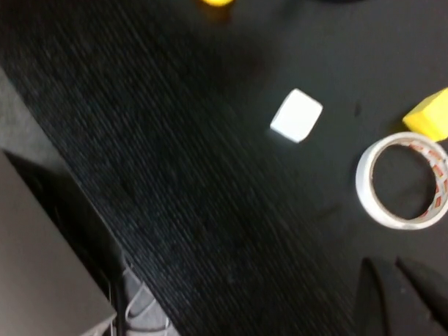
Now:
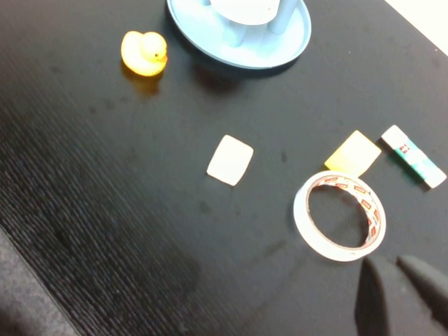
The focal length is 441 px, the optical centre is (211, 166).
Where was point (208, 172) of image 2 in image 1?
[272, 127]
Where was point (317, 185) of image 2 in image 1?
[388, 146]
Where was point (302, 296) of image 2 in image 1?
[349, 260]
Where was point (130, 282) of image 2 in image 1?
[186, 234]
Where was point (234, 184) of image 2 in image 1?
[298, 141]
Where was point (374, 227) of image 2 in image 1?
[440, 197]
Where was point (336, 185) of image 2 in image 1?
[410, 146]
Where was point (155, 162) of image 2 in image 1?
[219, 112]
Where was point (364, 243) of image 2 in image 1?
[424, 213]
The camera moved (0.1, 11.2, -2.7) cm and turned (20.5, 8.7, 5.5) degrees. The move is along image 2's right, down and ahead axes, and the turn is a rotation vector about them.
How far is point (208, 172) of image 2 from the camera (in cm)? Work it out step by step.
Same point in image 1: (272, 127)
Lens distortion: small
With the camera's turn undone = (272, 127) rotated by (-20.5, -8.7, -5.5) degrees = (209, 285)
Disparity in y = 285 - 172 = 113 px
Pixels from centre = 285 - 166 = 119 px
Depth = (focal length * move down - pixels from centre * move ahead) / disparity = (441 * 11.2 - 119 * (-2.7)) / 113 = (4939.2 - (-321.3)) / 113 = 5260.5 / 113 = 46.6 cm
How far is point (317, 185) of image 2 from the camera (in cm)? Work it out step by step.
Same point in image 1: (388, 146)
Lens distortion: small
With the camera's turn undone = (388, 146) rotated by (-20.5, -8.7, -5.5) degrees = (324, 291)
Disparity in y = 291 - 185 = 106 px
Pixels from centre = 291 - 166 = 125 px
Depth = (focal length * move down - pixels from centre * move ahead) / disparity = (441 * 11.2 - 125 * (-2.7)) / 106 = (4939.2 - (-337.5)) / 106 = 5276.7 / 106 = 49.8 cm
